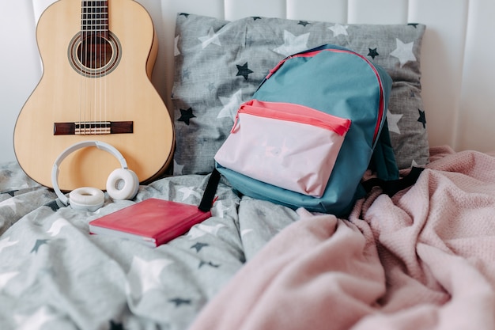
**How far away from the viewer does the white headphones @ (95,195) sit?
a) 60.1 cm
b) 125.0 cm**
b

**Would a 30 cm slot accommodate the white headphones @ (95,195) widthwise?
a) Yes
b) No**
a

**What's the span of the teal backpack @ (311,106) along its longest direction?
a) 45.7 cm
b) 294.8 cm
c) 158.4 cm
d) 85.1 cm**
a

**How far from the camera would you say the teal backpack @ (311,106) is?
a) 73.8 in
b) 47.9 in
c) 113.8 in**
b

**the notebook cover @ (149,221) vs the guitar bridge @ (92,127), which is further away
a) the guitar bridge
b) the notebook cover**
a

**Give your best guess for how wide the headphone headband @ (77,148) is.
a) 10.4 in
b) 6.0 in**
b

